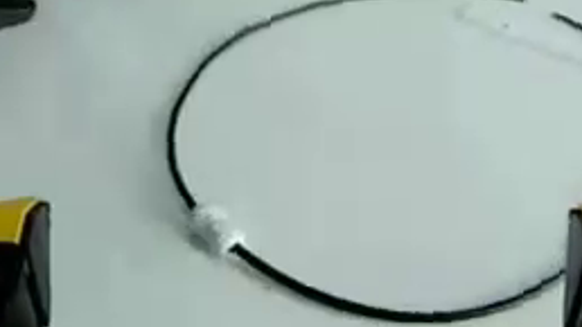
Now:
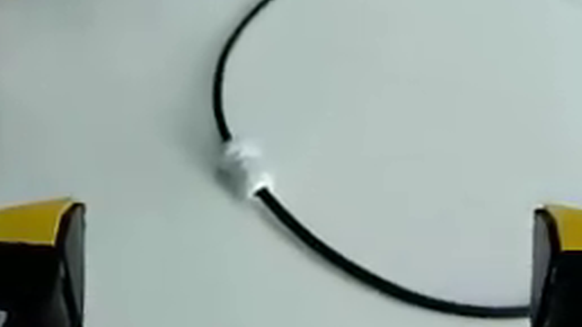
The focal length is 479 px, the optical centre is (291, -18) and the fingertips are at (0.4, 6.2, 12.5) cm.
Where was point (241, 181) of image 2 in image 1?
[214, 240]
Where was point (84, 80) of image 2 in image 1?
[43, 159]
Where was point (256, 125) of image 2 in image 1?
[217, 186]
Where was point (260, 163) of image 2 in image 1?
[229, 223]
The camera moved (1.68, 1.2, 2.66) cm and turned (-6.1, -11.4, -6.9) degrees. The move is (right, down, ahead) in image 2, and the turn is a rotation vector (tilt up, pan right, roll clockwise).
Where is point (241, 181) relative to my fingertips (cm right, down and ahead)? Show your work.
In image 1: (214, 240)
Lens distortion: too large to triangulate
Depth by eye ≈ 22.8 cm
Right of the camera ≈ -2.5 cm
Down from the camera ≈ 10.1 cm
From the fingertips = (right, down, depth) - fingertips = (-2.5, 10.1, 22.8) - (0.4, 6.2, 12.5) = (-2.9, 3.9, 10.3) cm
Between the fingers? no
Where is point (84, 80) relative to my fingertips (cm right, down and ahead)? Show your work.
In image 1: (43, 159)
Lens distortion: too large to triangulate
Depth by eye ≈ 29.2 cm
Right of the camera ≈ -13.7 cm
Down from the camera ≈ 6.4 cm
From the fingertips = (right, down, depth) - fingertips = (-13.7, 6.4, 29.2) - (0.4, 6.2, 12.5) = (-14.1, 0.2, 16.7) cm
Between the fingers? no
